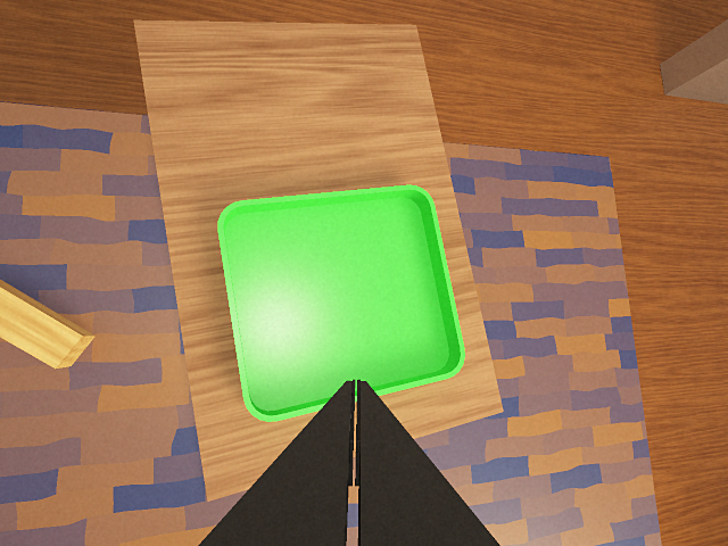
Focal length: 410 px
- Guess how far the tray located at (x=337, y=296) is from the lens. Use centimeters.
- 37.7 cm
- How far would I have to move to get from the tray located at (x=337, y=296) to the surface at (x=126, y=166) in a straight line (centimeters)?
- 21.0 cm
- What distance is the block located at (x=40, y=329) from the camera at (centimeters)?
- 29.3 cm
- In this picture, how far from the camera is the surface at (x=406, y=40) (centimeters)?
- 44.2 cm
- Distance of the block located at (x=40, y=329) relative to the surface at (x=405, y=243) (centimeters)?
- 29.9 cm
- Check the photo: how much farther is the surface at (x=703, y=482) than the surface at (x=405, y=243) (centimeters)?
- 84.4 cm
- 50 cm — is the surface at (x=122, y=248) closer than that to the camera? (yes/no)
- yes
